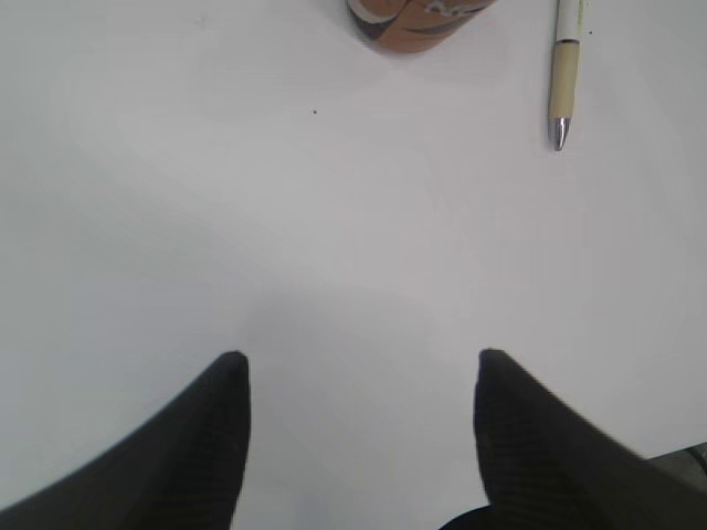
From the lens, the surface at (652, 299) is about 30.8 centimetres away.
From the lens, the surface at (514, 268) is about 28.5 centimetres away.
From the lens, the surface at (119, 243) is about 23.5 centimetres away.
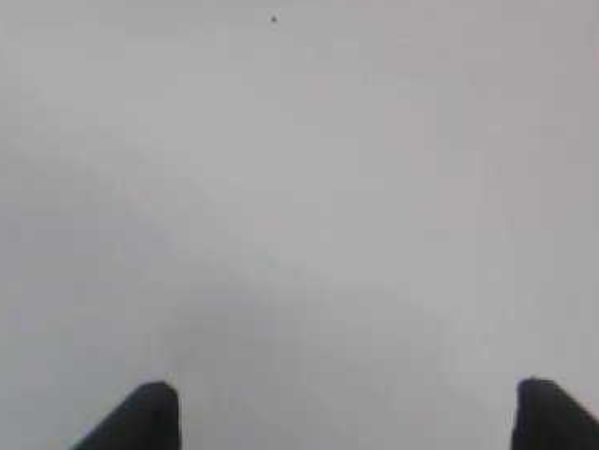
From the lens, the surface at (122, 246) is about 24.6 centimetres away.
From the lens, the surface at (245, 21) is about 25.0 centimetres away.
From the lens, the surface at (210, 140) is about 25.0 centimetres away.
